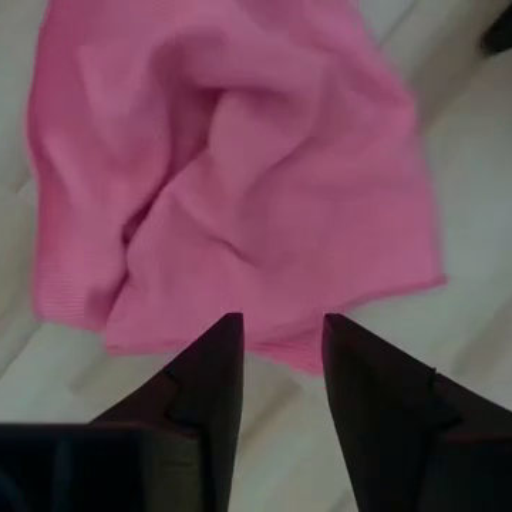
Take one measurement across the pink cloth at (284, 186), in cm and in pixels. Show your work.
Actual size ≈ 20.0 cm
Edge pixels: (39, 186), (430, 186)
Size in pixels = 430 − 39 = 391 px
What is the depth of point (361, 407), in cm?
8.0
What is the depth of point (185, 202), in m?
0.21
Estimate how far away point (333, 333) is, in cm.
9.5
